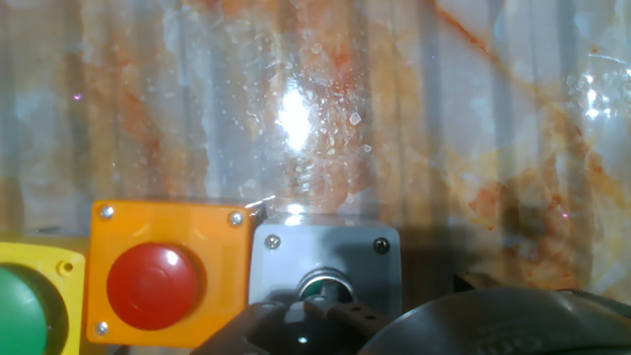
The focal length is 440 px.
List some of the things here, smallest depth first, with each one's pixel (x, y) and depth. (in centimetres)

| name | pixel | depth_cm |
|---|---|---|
| orange box red button | [164, 274] | 20.4 |
| gray switch box | [291, 253] | 21.5 |

